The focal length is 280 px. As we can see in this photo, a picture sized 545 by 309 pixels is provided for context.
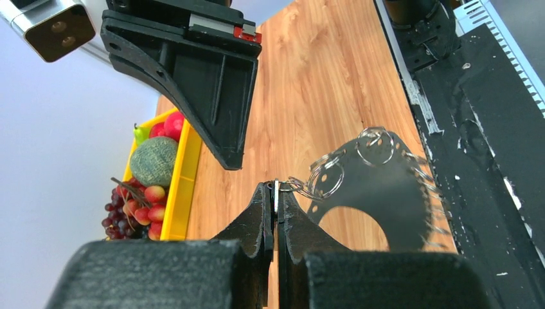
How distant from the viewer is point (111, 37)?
16.6 centimetres

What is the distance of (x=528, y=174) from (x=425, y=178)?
97 millimetres

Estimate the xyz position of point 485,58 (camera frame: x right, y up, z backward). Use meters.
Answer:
(0.262, 0.124, -0.346)

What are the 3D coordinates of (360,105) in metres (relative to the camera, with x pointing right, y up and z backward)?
(0.132, 0.081, -0.440)

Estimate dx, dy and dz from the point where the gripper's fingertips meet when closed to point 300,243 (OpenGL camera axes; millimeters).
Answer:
(8, -7, 70)

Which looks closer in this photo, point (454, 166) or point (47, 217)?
point (454, 166)

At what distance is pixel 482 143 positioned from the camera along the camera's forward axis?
1.047 ft

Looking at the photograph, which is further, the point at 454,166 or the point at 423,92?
the point at 423,92

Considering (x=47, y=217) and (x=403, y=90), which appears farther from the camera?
(x=47, y=217)

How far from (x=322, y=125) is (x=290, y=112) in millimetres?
82

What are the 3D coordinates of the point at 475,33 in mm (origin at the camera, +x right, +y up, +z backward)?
(264, 165, -365)

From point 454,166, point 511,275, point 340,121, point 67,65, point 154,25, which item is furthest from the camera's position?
point 67,65

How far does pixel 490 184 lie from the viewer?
30.2 centimetres

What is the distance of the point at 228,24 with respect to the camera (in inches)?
7.24

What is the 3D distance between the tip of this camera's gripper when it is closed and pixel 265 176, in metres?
0.364

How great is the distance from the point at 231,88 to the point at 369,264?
0.183 m

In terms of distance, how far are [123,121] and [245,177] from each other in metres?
0.507

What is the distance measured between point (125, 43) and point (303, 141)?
34.9 centimetres

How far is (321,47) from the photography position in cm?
53.8

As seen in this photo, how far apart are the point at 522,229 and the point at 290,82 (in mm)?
423

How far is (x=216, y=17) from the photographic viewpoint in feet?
0.588

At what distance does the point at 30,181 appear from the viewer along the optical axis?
60.2 centimetres

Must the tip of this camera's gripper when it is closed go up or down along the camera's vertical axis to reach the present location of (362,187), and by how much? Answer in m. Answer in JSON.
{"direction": "down", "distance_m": 0.026}

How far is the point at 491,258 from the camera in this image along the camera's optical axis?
280 mm

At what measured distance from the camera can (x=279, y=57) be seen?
0.606m

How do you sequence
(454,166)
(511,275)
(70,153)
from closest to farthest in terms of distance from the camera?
(511,275) < (454,166) < (70,153)

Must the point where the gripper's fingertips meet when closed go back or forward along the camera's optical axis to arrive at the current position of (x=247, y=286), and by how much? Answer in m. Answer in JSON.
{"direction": "back", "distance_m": 0.106}
